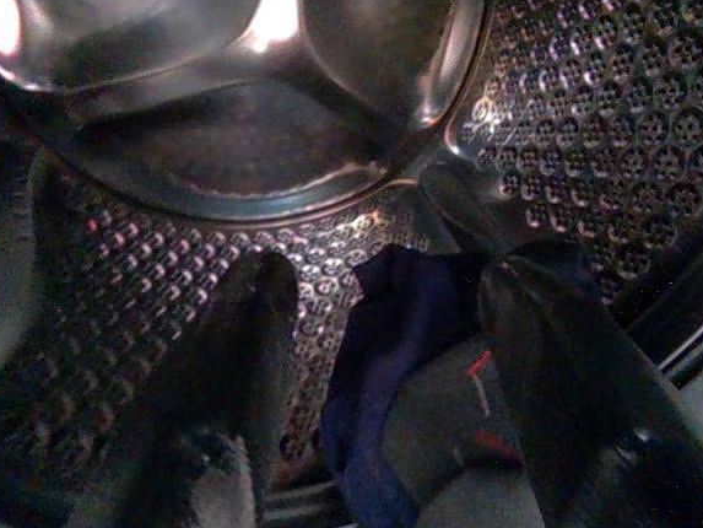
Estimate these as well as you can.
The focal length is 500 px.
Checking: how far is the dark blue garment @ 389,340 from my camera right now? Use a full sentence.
Relative to the camera, the dark blue garment @ 389,340 sits at a depth of 26.8 centimetres.

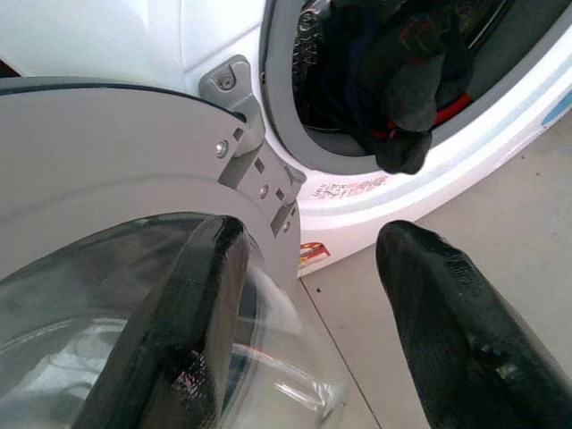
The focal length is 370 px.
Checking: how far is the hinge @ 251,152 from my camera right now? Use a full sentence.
Relative to the camera, the hinge @ 251,152 sits at a depth of 23.7 centimetres.

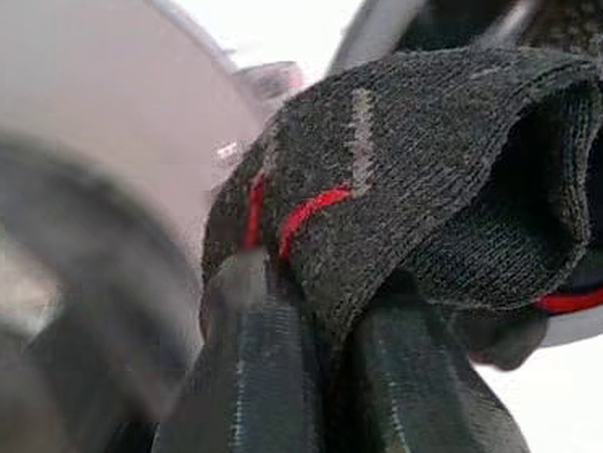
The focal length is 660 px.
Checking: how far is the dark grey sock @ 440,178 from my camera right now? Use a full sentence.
Relative to the camera, the dark grey sock @ 440,178 sits at a depth of 7.8 centimetres.

